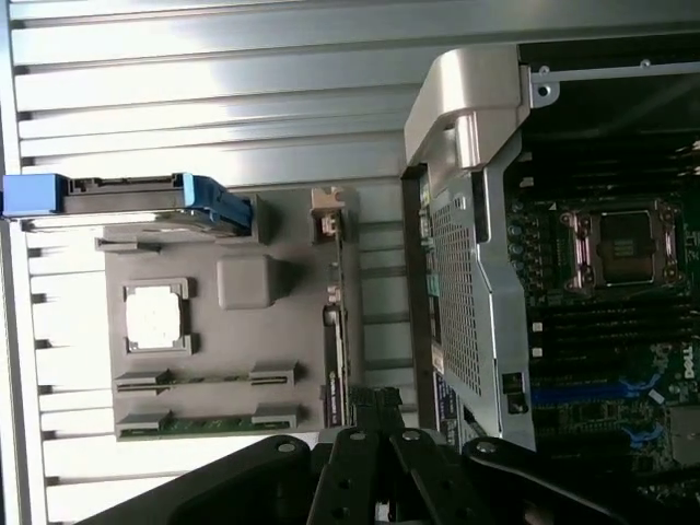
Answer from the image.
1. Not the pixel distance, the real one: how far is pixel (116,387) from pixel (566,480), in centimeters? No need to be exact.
34
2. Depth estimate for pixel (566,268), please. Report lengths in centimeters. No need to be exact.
36
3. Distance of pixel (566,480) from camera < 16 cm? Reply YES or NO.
YES.
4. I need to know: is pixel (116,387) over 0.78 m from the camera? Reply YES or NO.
NO.
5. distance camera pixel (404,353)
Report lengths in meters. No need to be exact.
0.37
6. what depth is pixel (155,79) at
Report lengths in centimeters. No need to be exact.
37
